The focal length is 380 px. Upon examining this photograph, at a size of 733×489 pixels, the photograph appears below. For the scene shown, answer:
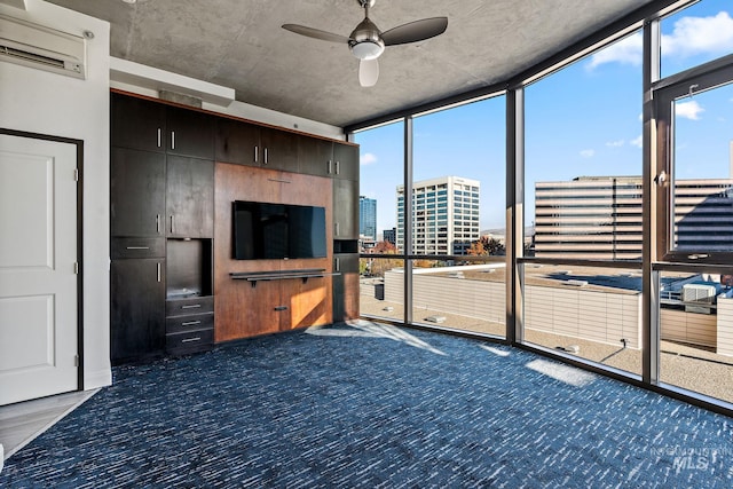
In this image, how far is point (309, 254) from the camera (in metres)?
5.25

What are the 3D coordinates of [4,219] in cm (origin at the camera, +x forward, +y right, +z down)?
(290, -278, -19)

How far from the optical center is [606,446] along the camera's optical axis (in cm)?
229

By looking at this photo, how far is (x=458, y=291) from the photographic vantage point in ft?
17.3

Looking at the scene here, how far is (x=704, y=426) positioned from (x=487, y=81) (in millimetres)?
3897

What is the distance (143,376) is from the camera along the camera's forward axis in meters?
3.49

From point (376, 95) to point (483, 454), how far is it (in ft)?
14.3

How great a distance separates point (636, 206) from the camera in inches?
133

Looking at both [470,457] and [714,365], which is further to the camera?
[714,365]

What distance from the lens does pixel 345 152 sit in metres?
5.75

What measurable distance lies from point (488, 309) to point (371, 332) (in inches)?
62.3

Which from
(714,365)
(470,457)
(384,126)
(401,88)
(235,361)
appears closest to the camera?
(470,457)

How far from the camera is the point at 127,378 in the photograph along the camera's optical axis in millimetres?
3438

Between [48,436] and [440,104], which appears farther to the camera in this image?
[440,104]

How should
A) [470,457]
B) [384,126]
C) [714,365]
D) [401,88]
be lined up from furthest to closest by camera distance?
[384,126], [401,88], [714,365], [470,457]

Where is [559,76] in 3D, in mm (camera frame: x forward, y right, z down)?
(4059, 2067, -1804)

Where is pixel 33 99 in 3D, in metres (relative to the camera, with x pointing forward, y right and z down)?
(2.98, -2.62, -1.14)

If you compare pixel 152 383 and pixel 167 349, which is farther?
pixel 167 349

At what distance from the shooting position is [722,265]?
2725mm

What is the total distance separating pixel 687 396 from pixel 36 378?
508 centimetres

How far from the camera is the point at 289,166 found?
5.09 metres

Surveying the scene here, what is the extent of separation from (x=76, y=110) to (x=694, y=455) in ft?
16.5

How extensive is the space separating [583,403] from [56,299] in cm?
427
